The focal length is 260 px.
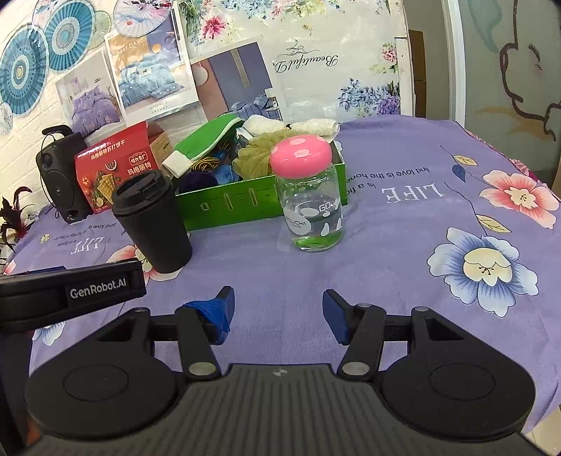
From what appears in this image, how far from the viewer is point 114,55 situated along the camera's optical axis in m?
0.437

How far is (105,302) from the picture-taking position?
0.120 m

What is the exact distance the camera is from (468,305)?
0.627 feet

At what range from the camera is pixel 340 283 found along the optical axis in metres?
0.259

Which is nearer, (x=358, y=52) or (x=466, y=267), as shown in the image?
(x=466, y=267)

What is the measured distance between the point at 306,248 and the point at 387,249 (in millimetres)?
96

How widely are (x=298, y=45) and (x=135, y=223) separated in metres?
0.491

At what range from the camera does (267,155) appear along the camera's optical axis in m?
0.337

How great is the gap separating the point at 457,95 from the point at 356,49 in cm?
31.0

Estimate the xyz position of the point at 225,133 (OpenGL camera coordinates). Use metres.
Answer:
(-0.090, 0.155, -0.395)

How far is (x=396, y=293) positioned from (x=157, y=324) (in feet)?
0.712

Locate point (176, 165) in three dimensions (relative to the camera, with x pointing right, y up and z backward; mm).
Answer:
(-170, 104, -391)

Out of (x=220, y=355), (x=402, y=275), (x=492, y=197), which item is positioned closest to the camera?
(x=220, y=355)

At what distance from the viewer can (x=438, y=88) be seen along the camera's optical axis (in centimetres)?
126.9

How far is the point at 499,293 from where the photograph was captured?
18.6 cm

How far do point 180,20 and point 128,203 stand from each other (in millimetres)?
475

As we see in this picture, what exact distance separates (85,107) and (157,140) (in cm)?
28.3

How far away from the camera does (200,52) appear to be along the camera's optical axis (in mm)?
473

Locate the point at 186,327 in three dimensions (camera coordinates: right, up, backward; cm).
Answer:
(-3.1, -3.2, -7.7)

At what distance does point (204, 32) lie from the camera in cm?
44.5

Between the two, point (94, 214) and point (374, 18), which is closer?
point (374, 18)

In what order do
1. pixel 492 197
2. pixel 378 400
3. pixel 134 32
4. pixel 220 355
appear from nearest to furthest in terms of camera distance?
pixel 378 400 < pixel 220 355 < pixel 492 197 < pixel 134 32

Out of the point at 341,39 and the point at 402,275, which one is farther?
the point at 341,39
